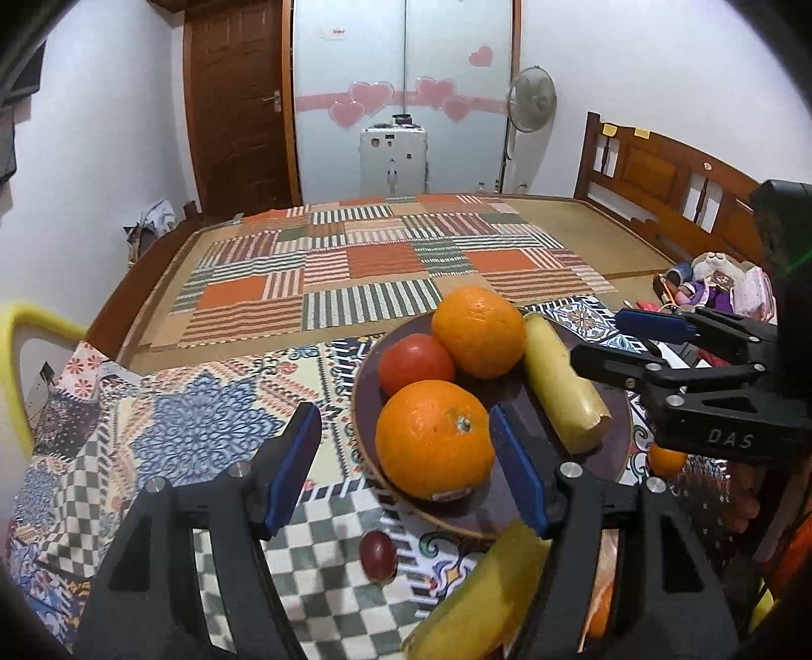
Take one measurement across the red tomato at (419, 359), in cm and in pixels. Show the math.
Physical size ~ 4.4 cm
Edges: (378, 370), (448, 353)
Size in the image = sqrt((448 - 378)**2 + (370 - 353)**2) = 72 px
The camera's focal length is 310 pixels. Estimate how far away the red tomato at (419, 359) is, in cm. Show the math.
Distance from the camera = focal length * physical size / size in the image = 310 * 4.4 / 72 = 18.9 cm
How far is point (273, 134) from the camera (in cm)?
194.7
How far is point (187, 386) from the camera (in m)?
0.224
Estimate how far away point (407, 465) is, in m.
0.129
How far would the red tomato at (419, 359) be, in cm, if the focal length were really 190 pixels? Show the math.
Distance from the camera = focal length * physical size / size in the image = 190 * 4.4 / 72 = 11.6 cm
